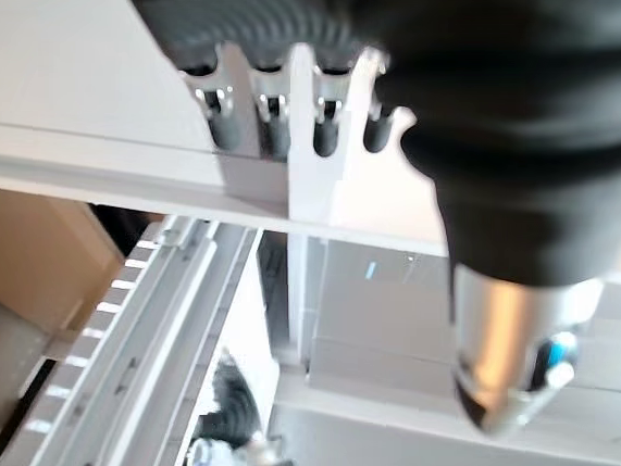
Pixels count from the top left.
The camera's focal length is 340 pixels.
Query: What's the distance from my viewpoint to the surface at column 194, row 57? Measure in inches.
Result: Close to 3.8 in.
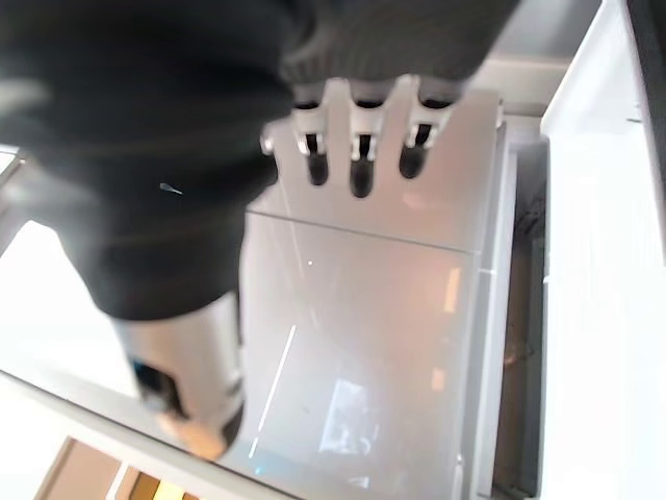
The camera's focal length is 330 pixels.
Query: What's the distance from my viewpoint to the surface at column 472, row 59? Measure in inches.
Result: Close to 3.2 in.
